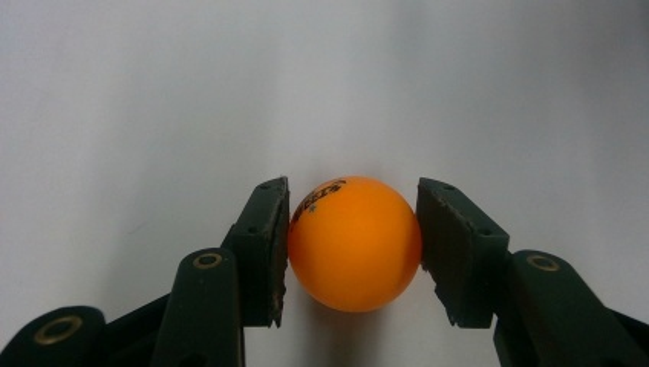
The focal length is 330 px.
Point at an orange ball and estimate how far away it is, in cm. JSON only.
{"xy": [354, 236], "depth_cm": 7.4}
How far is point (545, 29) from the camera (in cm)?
15.0
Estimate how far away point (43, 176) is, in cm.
13.9
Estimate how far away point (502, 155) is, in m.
0.14
